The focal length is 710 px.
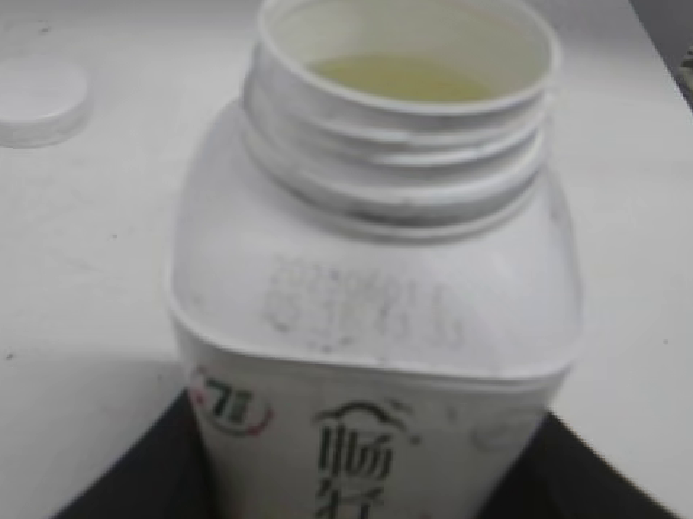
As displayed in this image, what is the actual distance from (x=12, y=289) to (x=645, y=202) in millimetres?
197

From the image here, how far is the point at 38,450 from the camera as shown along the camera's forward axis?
0.538 ft

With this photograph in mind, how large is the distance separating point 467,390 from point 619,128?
213 millimetres

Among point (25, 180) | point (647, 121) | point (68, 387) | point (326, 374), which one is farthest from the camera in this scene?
point (647, 121)

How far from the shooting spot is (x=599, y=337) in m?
0.199

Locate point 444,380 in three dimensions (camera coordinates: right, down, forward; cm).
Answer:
(1.1, 1.3, 8.1)

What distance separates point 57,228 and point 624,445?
16.4 cm

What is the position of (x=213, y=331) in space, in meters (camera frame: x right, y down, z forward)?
(-0.015, 0.008, 0.079)

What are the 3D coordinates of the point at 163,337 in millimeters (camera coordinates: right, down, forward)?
(-48, 20, 186)

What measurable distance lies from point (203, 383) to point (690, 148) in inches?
9.19

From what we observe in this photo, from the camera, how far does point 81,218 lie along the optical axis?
21.1cm

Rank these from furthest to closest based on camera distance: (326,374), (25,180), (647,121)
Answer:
(647,121) → (25,180) → (326,374)

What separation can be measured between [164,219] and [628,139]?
0.168m

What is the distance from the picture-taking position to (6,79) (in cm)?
24.6

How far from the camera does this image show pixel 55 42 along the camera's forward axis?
26.9cm

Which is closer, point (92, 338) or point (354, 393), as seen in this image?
point (354, 393)

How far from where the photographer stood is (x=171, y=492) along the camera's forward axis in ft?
0.283

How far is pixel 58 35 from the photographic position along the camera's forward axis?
0.273 m

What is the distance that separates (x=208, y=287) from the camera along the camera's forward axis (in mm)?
80

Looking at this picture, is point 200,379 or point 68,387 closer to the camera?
point 200,379

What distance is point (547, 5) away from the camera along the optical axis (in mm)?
323

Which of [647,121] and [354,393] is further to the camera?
[647,121]

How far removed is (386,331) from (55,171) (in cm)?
17.6
